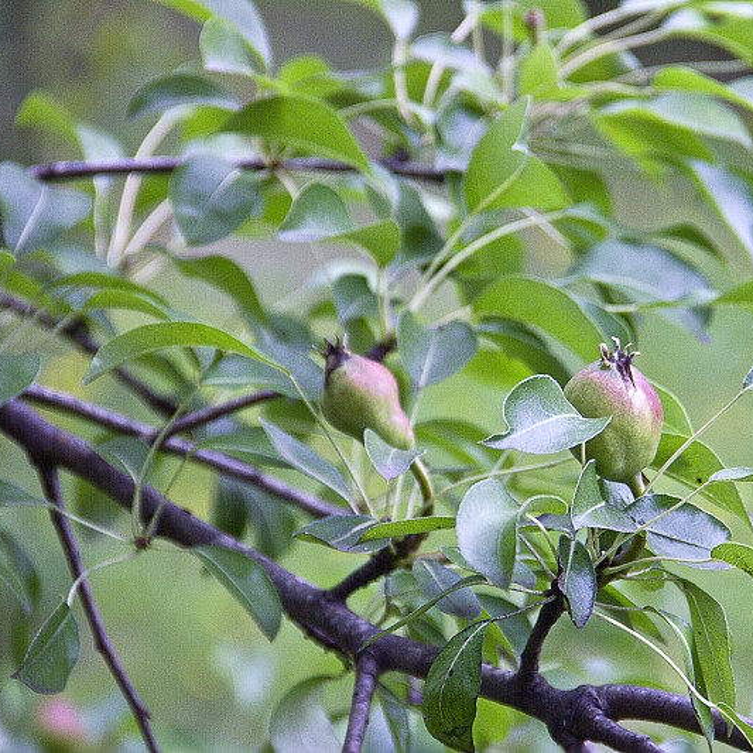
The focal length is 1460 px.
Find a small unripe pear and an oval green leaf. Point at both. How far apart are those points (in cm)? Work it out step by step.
Small unripe pear: pixel (623, 413), depth ≈ 31.6 cm
Oval green leaf: pixel (543, 420), depth ≈ 31.1 cm
Gap in the image plane ≈ 1.8 cm
Depth gap = 31.6 - 31.1 = 0.5 cm
Total distance = sqrt(gap in the image plane^2 + depth gap^2) = sqrt(1.8^2 + 0.5^2) = 1.9 cm
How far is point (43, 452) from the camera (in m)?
0.414
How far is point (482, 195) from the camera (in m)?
0.398
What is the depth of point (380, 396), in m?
0.353
